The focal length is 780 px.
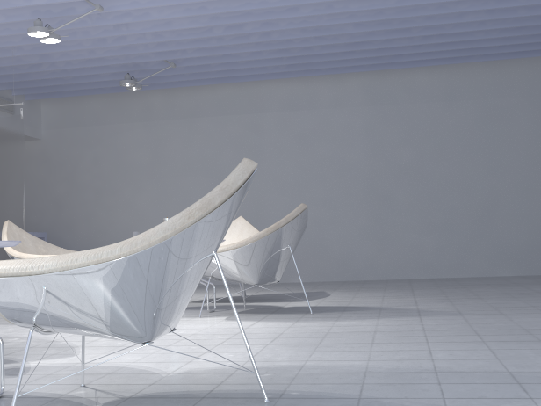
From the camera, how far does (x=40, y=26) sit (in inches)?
240

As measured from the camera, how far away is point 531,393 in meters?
2.41

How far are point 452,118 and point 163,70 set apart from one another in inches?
137

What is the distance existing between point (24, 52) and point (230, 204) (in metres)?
5.98

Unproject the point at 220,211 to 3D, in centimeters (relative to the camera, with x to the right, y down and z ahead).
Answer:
(-15, 2, 226)

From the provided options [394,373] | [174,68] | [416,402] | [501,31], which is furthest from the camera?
[174,68]

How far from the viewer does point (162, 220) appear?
996cm

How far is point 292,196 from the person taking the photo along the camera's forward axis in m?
9.71

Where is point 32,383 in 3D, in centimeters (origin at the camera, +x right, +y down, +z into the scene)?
(-89, 68, 286)

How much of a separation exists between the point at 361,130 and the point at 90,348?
6.31 meters

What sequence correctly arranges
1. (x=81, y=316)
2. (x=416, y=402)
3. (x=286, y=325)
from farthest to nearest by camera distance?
(x=286, y=325)
(x=416, y=402)
(x=81, y=316)

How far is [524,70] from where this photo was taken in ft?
30.6

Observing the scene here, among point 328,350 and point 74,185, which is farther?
point 74,185

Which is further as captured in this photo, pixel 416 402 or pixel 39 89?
pixel 39 89

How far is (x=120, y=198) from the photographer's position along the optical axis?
396 inches

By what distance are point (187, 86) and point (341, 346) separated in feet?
21.1

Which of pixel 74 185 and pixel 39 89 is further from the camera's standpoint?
pixel 74 185

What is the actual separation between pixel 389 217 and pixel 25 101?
4.82 metres

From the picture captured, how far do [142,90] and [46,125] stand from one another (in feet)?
4.62

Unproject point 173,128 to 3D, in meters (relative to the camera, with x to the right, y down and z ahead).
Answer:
(-1.25, -0.95, 9.99)

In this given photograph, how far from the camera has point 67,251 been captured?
6298mm

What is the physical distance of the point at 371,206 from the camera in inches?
376

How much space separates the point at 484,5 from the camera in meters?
6.94
